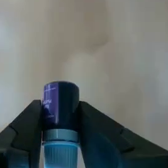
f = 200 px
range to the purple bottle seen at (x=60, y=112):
90 mm.
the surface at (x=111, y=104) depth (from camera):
140 mm.
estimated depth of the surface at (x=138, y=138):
73 mm.
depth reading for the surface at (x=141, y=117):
131 mm.
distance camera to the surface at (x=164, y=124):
126 mm.
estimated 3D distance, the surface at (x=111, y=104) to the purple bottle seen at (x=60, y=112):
57 mm.
